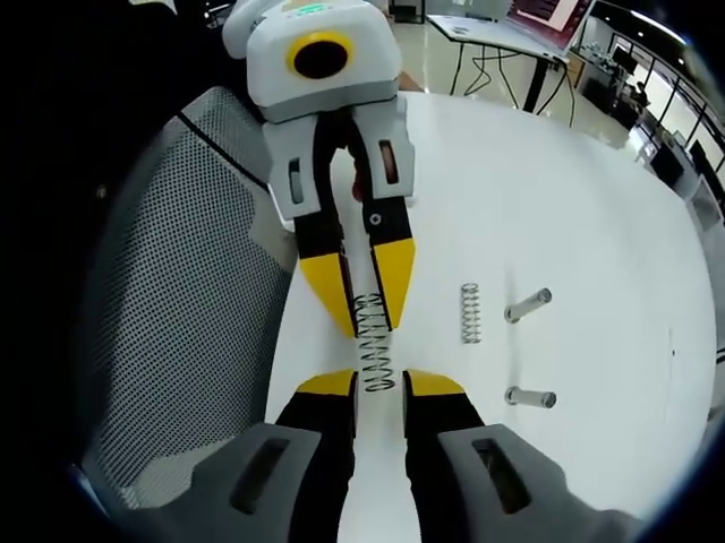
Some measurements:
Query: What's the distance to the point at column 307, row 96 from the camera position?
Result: Roughly 3.6 inches
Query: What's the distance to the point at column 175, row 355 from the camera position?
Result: Roughly 5.2 inches
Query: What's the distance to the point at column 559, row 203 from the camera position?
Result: Roughly 9.4 inches
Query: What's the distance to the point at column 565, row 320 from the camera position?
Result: Roughly 7.0 inches
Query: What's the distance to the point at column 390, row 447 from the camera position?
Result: Roughly 6.0 inches
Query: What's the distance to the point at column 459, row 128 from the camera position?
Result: Roughly 12.2 inches
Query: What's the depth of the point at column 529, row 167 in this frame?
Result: Roughly 10.5 inches
